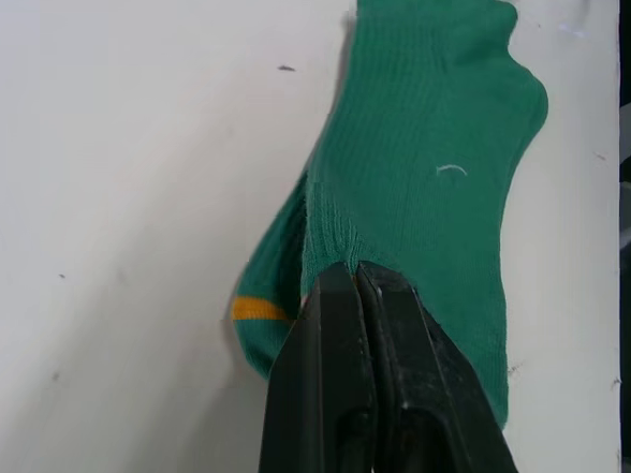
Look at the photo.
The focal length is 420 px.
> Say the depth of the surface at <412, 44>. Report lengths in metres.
0.184
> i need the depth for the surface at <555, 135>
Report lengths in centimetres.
21.4
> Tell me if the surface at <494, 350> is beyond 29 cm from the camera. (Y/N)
N
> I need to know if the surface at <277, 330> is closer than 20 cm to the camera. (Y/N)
Y
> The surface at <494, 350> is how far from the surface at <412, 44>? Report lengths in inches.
5.1
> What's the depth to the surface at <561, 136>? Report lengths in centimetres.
21.4
